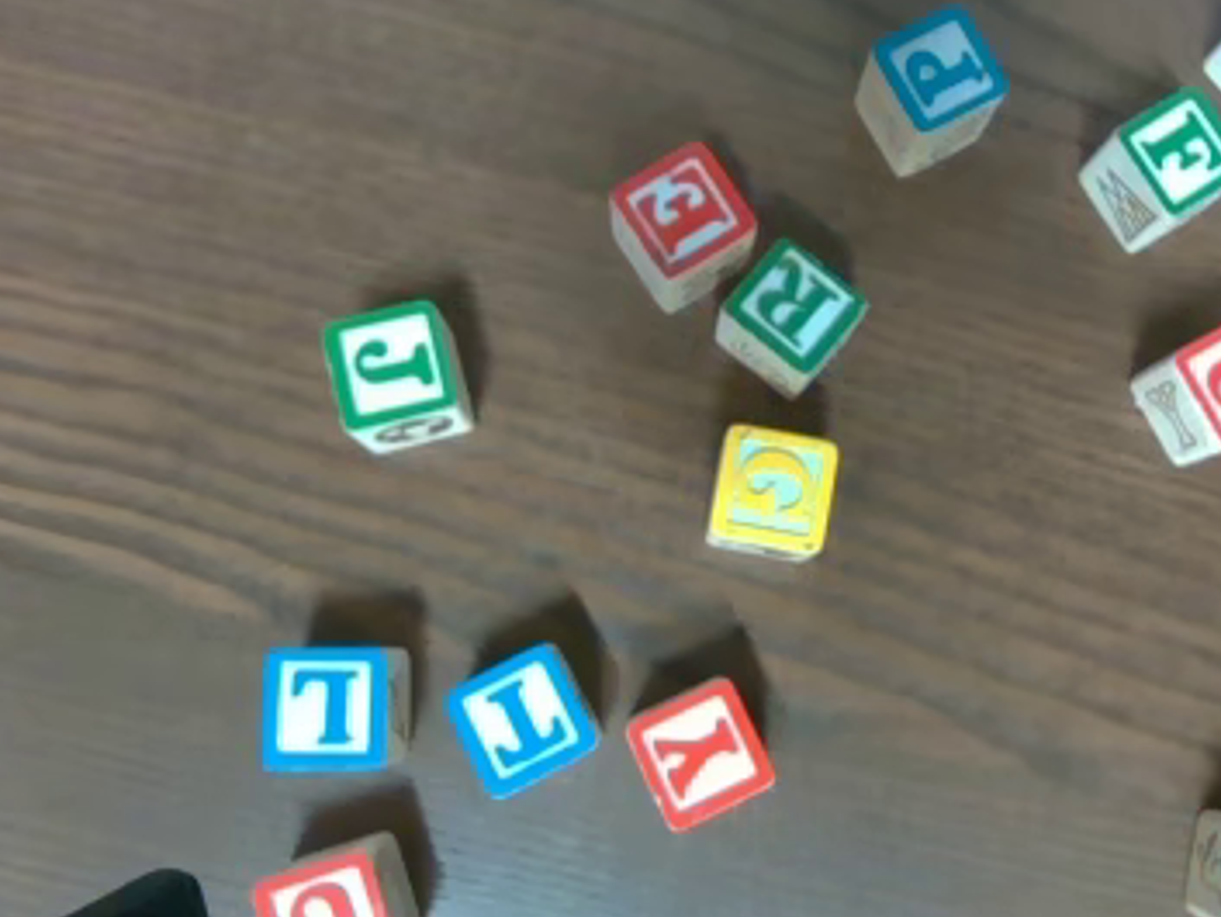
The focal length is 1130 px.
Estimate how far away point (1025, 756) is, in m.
0.323
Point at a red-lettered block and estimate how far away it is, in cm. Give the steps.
Pixel: (700, 749)
Opposite edges: (675, 701), (726, 811)
Apparent span = sqrt((726 - 675)^2 + (811 - 701)^2) = 121 px
Actual span ≈ 3.1 cm
Depth = focal length * actual span / apparent span = 1130 * 3.1 / 121 = 29.0 cm
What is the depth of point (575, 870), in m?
0.310
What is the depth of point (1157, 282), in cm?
34.0
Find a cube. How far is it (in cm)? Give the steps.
Pixel: (1167, 164)
Opposite edges: (1132, 123), (1193, 215)
Apparent span = sqrt((1193 - 1132)^2 + (215 - 123)^2) = 110 px
Actual span ≈ 3.1 cm
Depth = focal length * actual span / apparent span = 1130 * 3.1 / 110 = 31.8 cm
